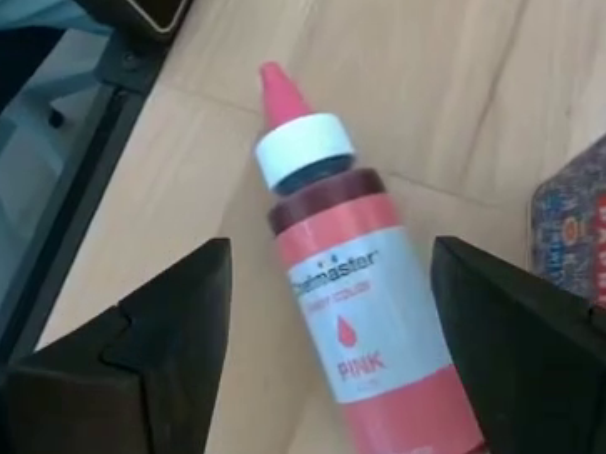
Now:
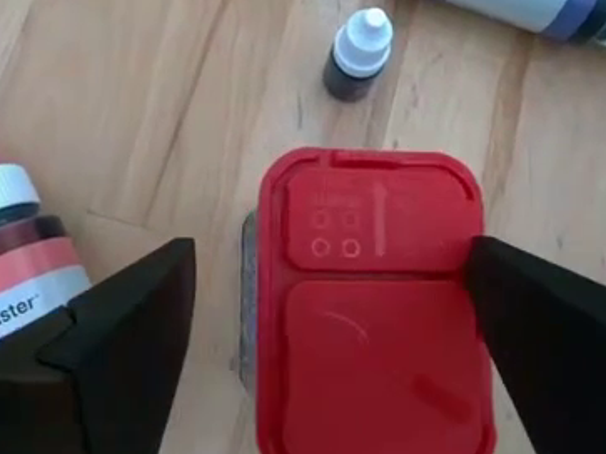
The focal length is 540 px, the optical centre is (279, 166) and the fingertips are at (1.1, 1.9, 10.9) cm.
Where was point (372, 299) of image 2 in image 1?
out of view
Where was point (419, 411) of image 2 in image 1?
out of view
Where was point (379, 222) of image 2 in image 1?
out of view
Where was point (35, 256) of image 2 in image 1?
[362, 212]
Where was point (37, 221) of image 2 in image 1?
[363, 173]
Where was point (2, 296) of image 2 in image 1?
[332, 252]
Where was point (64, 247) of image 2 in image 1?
[389, 205]
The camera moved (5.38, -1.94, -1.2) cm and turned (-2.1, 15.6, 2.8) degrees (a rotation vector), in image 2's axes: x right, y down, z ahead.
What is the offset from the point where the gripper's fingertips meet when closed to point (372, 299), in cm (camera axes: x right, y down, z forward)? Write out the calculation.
In image 1: out of view, so can't triangulate
Depth by eye ≈ 10.1 cm
Right of the camera = (x − centre x) × depth / focal length = (372 − 279) × 10.1 / 540 = 1.7 cm
Down from the camera = (y − centre y) × depth / focal length = (299 − 166) × 10.1 / 540 = 2.5 cm
From the fingertips = (right, down, depth) − fingertips = (1.7, 2.5, 10.1) − (1.1, 1.9, 10.9) = (0.6, 0.6, -0.8) cm
Is that point where the fingertips would close? yes
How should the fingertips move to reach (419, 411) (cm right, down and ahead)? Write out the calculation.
In image 1: out of view, so can't triangulate
Depth by eye ≈ 9.9 cm
Right of the camera = (x − centre x) × depth / focal length = (419 − 279) × 9.9 / 540 = 2.6 cm
Down from the camera = (y − centre y) × depth / focal length = (411 − 166) × 9.9 / 540 = 4.5 cm
From the fingertips = (right, down, depth) − fingertips = (2.6, 4.5, 9.9) − (1.1, 1.9, 10.9) = (1.5, 2.6, -1.0) cm
Is that point where the fingertips would close? no
